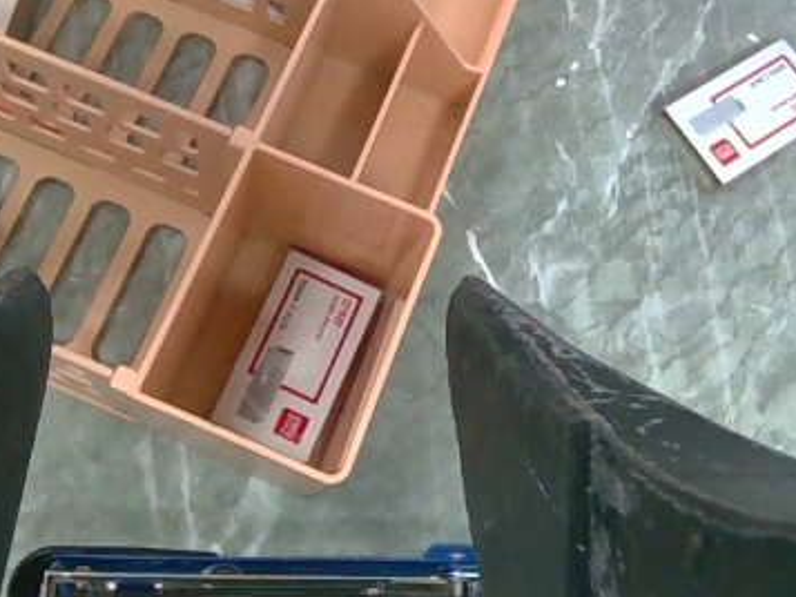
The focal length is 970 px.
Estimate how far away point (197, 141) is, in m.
0.307
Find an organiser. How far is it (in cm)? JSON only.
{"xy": [166, 157], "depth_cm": 33.8}
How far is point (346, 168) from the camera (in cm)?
37.9
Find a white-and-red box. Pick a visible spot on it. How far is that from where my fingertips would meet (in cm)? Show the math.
Where the fingertips would meet: pixel (245, 293), depth ≈ 14.9 cm
White-and-red box: pixel (763, 101), depth ≈ 40.0 cm
Ahead = object depth − fingertip depth = 40.0 − 14.9 = 25.1 cm
Right of the fingertips ≈ 20.6 cm
Down from the fingertips ≈ -5.0 cm
Distance = √(ahead² + right² + down²) = √(25.1² + 20.6² + (-5.0)²) = 32.9 cm
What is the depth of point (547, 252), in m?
0.380
